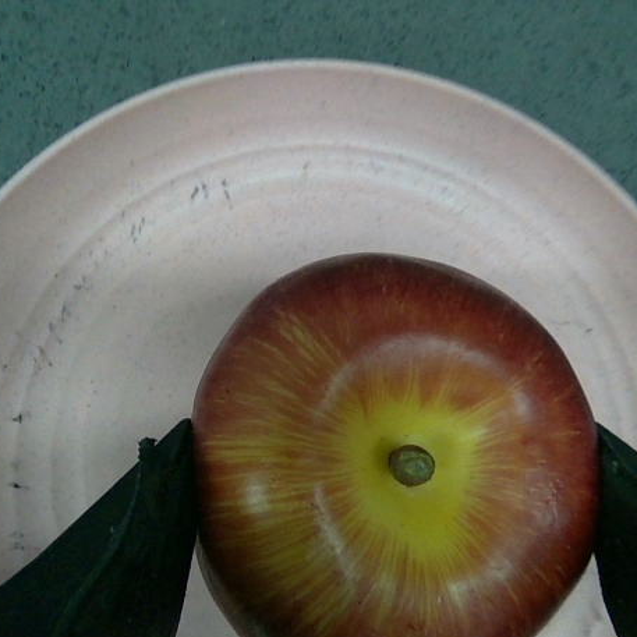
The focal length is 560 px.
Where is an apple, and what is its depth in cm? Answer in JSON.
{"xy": [396, 428], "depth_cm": 8.5}
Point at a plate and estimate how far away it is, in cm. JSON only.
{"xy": [71, 319], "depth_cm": 15.7}
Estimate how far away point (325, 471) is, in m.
0.082
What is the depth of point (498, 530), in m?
0.082
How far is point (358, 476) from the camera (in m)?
0.082
